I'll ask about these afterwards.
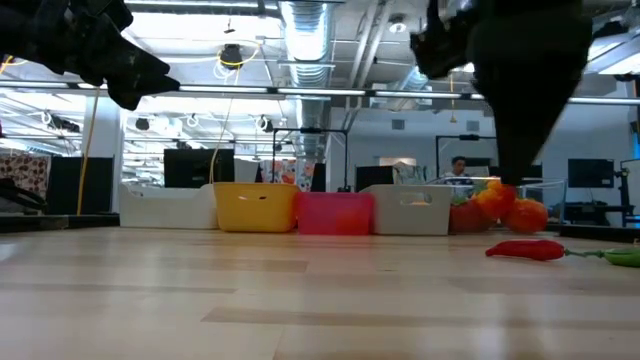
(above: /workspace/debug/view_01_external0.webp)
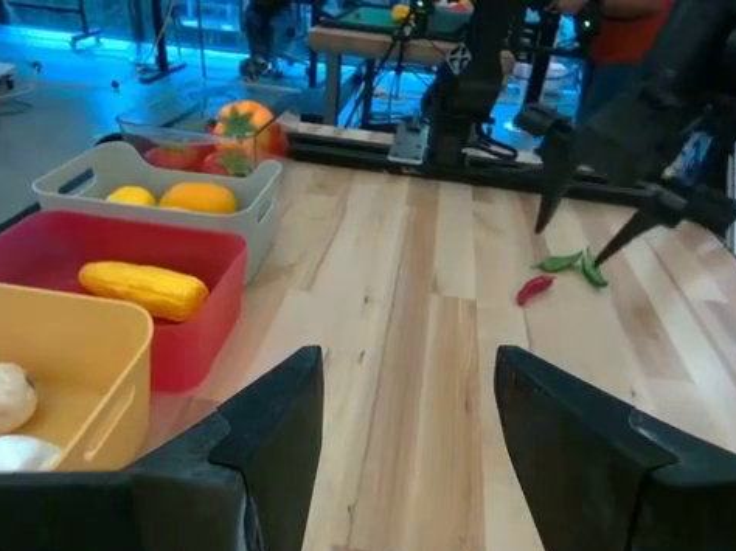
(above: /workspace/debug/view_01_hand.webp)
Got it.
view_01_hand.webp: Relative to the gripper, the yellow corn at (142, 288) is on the left.
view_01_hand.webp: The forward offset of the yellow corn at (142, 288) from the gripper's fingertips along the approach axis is 277 millimeters.
